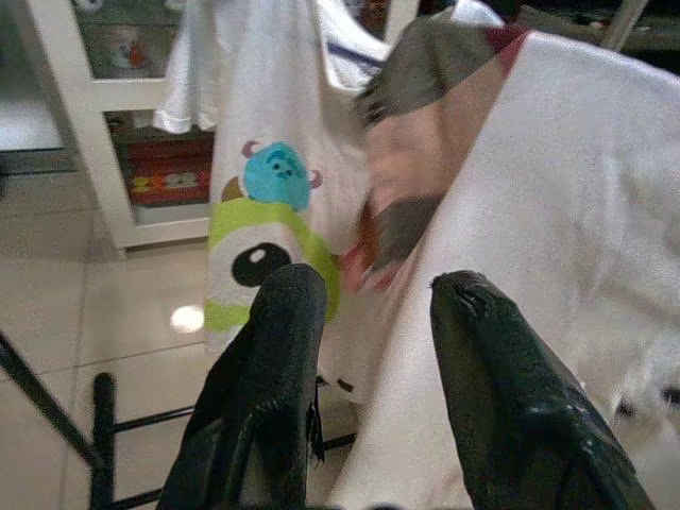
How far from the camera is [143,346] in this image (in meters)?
0.940

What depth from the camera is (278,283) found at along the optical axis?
89mm

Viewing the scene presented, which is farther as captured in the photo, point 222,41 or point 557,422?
point 222,41

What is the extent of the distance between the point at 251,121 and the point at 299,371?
457 mm

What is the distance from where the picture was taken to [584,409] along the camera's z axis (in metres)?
0.061

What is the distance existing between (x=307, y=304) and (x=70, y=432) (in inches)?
29.65

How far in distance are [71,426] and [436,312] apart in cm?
75.3

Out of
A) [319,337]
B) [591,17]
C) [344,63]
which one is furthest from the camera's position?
[591,17]

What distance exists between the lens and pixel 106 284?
103.6 centimetres

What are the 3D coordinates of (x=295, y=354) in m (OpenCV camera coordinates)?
(-0.007, 0.016, 0.069)

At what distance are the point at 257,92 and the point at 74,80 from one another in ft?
1.808

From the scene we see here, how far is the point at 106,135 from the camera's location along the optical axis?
874 millimetres

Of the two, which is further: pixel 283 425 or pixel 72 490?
pixel 72 490

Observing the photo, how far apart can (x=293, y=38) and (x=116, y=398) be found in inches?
30.75

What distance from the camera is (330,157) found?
0.479m

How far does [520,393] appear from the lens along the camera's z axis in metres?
0.061

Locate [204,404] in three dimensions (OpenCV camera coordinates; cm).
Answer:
(-2.0, 2.2, 6.5)

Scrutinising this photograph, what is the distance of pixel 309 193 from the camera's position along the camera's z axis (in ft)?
1.755

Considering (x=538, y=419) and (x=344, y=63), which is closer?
(x=538, y=419)

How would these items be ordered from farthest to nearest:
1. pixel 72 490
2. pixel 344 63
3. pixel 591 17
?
pixel 591 17 → pixel 72 490 → pixel 344 63

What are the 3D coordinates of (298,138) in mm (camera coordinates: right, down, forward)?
(-47, -132, 484)

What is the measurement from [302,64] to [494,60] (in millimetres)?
261

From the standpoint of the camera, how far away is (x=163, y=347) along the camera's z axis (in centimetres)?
94.2
